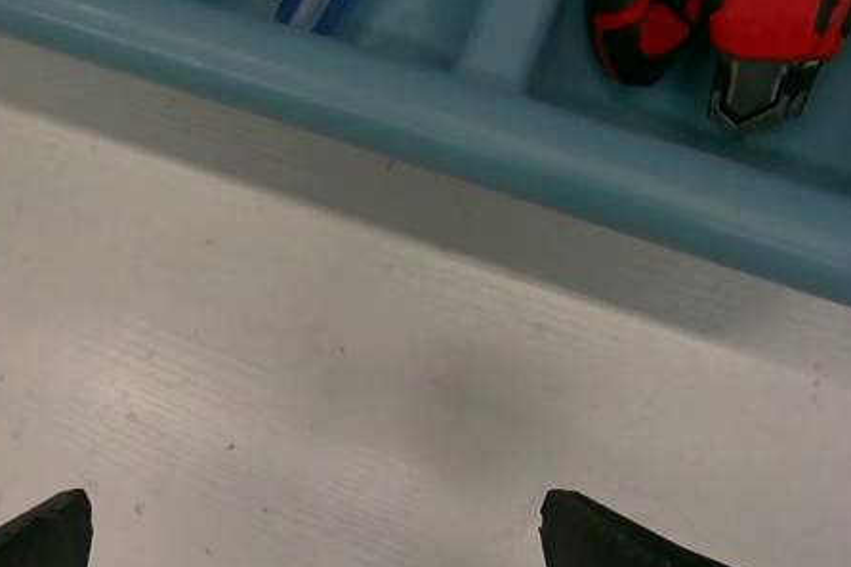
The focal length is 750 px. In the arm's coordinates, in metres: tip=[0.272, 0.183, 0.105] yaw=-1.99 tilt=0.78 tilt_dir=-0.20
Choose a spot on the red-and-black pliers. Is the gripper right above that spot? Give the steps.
Red-and-black pliers: pixel (724, 8)
Spot straight below the gripper: (384, 430)
Error right in the image ≈ 0.096 m
Error up in the image ≈ 0.122 m
Image right, in the arm's axes = (cos(yaw), sin(yaw)) = (cos(-1.99), sin(-1.99)) = (-0.407, -0.913)
Image up, in the arm's axes = (-sin(yaw), cos(yaw)) = (0.913, -0.407)
Move = error right × image right + error up × image up = 0.096 × (-0.407, -0.913) + 0.122 × (0.913, -0.407) = (0.072, -0.137) m
Goal = tip + move = (0.272, 0.183) + (0.072, -0.137) = (0.344, 0.046) m
Length of the move = √(0.072² + (-0.137)²) = 0.155 m
Lined up (within 0.02 m)? 0.155 ≥ 0.02, so no
